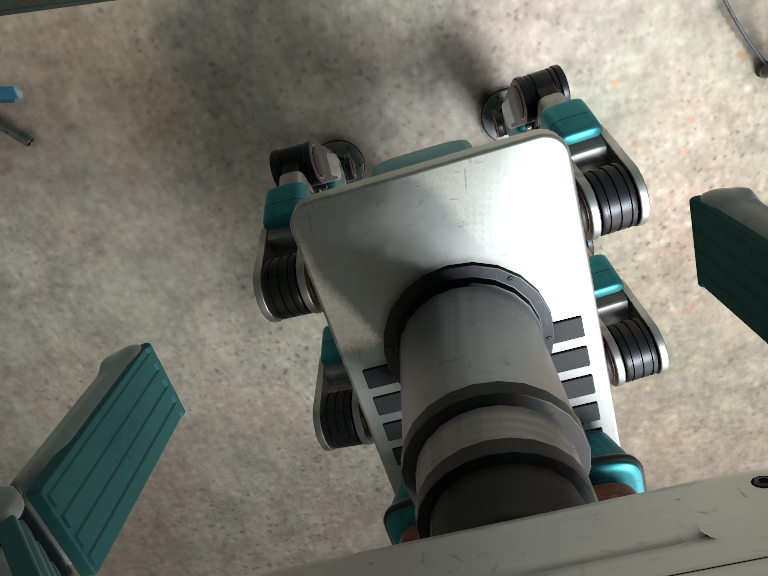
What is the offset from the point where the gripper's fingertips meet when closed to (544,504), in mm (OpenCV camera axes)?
(102, 142, 269)

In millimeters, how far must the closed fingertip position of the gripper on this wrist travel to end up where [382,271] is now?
539

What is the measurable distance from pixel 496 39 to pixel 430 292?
62.7 cm

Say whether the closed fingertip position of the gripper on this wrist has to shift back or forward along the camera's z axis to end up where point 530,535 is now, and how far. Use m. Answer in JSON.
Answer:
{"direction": "forward", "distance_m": 0.173}

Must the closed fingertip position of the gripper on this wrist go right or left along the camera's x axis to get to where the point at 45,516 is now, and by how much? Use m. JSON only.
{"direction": "left", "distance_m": 0.076}

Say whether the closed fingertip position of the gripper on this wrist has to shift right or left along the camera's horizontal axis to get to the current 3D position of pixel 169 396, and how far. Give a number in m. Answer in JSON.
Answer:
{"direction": "left", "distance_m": 0.068}

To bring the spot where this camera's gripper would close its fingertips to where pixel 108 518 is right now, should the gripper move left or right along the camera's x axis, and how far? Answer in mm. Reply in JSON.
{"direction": "left", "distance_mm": 69}

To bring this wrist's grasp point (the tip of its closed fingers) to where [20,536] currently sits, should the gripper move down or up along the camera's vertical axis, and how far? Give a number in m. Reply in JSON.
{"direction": "down", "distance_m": 0.037}

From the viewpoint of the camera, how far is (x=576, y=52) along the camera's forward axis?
113.1cm

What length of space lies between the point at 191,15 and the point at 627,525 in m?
1.08

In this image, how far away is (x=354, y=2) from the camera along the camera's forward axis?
1.10 meters

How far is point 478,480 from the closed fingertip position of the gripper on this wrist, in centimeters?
33.1

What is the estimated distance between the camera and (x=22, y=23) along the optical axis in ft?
3.65

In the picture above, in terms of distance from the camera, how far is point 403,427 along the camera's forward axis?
59.3 centimetres

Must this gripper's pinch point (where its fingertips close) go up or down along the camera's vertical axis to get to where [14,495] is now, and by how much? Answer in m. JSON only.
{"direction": "down", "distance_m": 0.034}

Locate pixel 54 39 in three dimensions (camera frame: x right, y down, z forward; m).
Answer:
(-0.577, -0.436, 1.125)

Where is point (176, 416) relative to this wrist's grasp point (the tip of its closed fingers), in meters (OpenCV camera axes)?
(-0.066, 0.029, 0.007)

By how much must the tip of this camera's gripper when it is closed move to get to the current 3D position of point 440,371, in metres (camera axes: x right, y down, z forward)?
(0.042, 0.068, 0.402)

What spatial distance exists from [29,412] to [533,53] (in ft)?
4.41

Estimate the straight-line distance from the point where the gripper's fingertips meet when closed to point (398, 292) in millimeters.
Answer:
550
